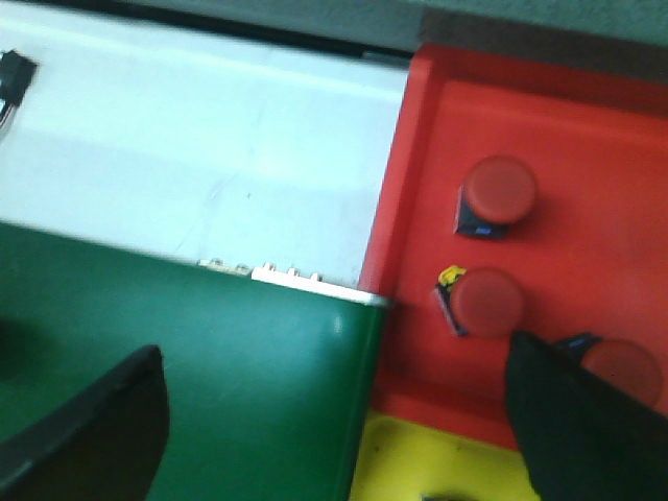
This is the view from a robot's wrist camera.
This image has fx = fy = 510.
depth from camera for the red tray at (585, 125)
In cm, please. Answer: 34.9 centimetres
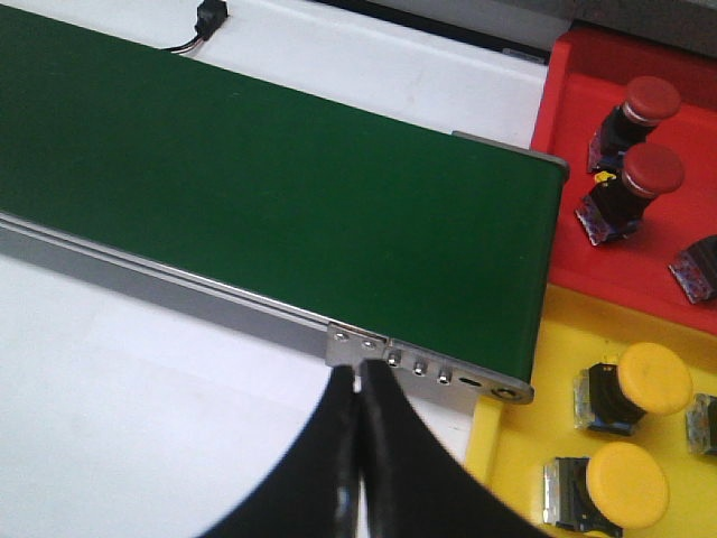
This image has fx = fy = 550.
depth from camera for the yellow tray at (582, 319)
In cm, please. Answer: 37.0 centimetres
